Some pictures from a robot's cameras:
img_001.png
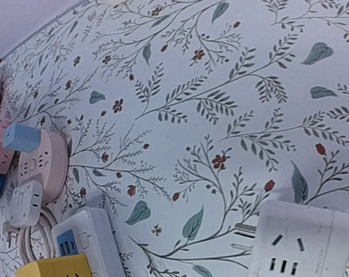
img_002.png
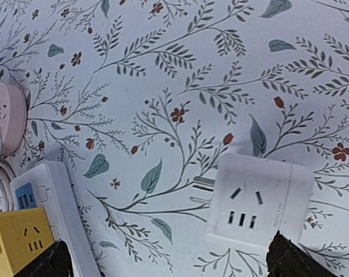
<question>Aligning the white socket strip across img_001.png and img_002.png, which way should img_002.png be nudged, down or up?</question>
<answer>Down</answer>
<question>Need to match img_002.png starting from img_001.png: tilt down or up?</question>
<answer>Down</answer>
